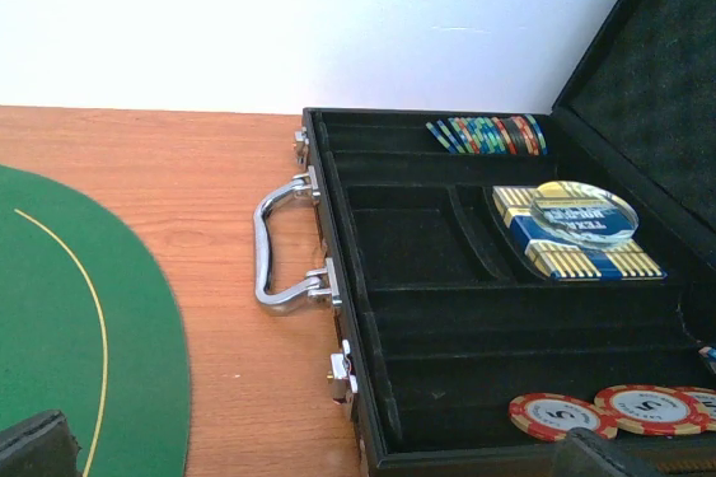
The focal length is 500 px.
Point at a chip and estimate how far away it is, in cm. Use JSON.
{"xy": [544, 416], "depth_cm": 20.3}
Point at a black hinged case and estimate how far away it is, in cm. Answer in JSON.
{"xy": [454, 327], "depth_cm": 23.2}
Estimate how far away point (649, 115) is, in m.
0.330
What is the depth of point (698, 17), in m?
0.305
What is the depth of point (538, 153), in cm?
37.1
